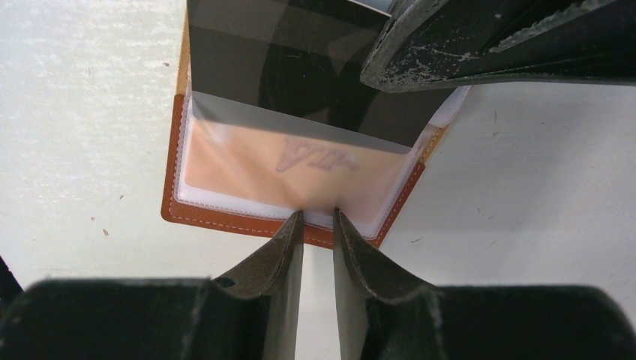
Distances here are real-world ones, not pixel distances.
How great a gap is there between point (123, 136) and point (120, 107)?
13 millimetres

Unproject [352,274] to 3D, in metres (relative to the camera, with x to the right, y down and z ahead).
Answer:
(0.008, 0.023, 0.079)

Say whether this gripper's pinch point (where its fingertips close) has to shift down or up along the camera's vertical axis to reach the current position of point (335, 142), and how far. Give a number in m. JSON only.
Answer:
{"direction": "up", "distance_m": 0.032}

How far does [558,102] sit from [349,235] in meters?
0.102

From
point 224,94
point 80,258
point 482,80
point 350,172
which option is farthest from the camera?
point 80,258

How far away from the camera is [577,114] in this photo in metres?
0.133

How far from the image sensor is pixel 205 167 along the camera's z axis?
0.443 feet

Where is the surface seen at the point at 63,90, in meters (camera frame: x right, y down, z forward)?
(-0.095, -0.033, 0.118)

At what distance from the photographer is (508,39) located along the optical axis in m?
0.071

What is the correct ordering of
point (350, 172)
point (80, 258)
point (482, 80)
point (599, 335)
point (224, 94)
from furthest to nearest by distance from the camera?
point (80, 258) → point (350, 172) → point (224, 94) → point (482, 80) → point (599, 335)

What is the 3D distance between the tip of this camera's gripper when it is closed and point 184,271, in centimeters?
8.1

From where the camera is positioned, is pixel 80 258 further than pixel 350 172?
Yes

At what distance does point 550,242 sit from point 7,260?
0.282 m

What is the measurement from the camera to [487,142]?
0.452 feet

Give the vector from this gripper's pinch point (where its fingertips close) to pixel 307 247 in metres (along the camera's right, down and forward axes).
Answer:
(-0.005, 0.018, 0.018)

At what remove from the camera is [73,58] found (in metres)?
0.112

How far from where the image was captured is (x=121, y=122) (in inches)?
4.94

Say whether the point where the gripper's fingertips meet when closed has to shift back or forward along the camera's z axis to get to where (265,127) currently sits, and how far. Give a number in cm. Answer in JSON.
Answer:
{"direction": "back", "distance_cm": 2.4}

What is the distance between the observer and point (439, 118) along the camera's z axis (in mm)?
129

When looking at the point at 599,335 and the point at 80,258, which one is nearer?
the point at 599,335

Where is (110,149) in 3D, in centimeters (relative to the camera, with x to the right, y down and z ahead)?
(-8.6, -1.3, 13.2)

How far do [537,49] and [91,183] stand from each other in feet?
0.546

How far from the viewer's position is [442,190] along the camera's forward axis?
15.1 cm

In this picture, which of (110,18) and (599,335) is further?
(110,18)

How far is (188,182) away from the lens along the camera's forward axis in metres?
0.139

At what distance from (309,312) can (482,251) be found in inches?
4.15

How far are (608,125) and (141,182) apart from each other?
7.98 inches
